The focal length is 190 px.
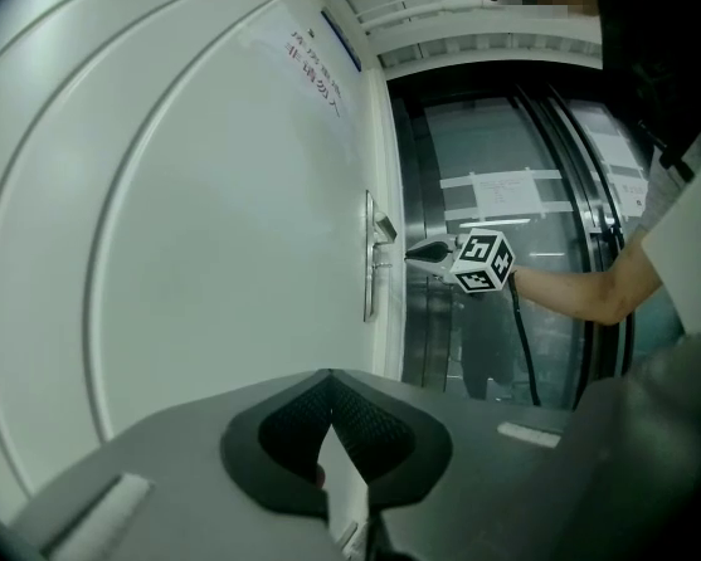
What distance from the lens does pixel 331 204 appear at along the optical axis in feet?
1.011

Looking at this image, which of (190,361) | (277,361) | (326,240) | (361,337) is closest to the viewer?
(190,361)

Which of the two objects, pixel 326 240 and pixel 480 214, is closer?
pixel 326 240

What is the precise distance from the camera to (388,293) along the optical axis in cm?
51.5

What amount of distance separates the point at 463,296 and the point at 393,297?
45.9cm

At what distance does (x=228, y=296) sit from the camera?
14.3cm

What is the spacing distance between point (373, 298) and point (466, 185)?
80.9 centimetres

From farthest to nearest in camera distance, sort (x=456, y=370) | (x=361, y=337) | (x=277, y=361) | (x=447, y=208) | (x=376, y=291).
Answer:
(x=447, y=208)
(x=456, y=370)
(x=376, y=291)
(x=361, y=337)
(x=277, y=361)

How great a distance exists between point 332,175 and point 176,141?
258 millimetres

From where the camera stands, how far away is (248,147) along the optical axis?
15.3cm

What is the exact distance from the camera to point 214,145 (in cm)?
12.0

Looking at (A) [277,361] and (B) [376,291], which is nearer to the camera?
(A) [277,361]

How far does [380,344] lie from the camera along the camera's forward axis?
0.498 meters

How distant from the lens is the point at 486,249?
25.6 cm

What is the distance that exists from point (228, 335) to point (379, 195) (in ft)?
1.772

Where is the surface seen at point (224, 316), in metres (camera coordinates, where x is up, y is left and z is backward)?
(-0.031, 0.106, -0.138)

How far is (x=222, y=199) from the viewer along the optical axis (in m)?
0.134

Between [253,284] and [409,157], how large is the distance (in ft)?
3.174

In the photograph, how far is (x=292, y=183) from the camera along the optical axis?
0.714 feet

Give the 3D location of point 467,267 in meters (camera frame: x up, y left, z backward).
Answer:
(0.019, -0.176, -0.266)

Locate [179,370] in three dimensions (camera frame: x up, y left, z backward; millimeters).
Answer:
(-67, 123, -98)

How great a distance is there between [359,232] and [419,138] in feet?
3.101

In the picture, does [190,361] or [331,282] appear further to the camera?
[331,282]
